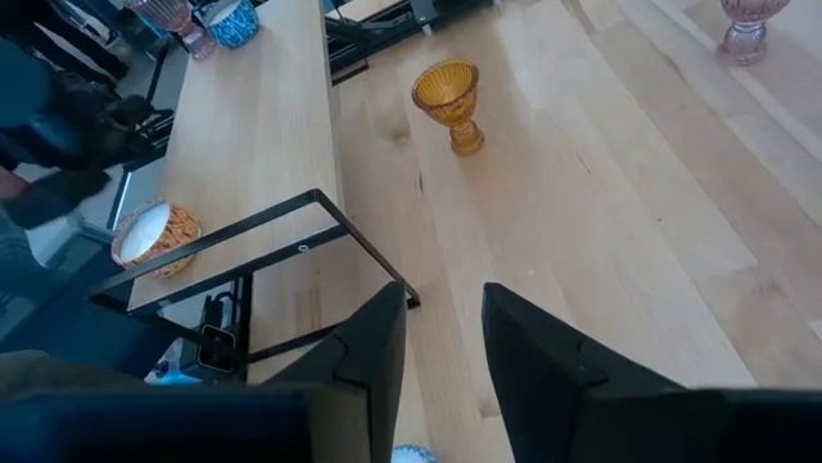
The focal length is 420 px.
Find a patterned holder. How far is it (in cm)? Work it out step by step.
Location: (181, 230)
Opposite edges: (112, 247), (189, 213)
Size in the image = sqrt((189 - 112)^2 + (247 - 213)^2) = 84 px
Real size: about 6.5 cm
Depth = focal length * real size / size in the image = 420 * 6.5 / 84 = 32.5 cm
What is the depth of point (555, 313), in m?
0.349
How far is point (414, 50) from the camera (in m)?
0.615
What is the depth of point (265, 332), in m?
0.458
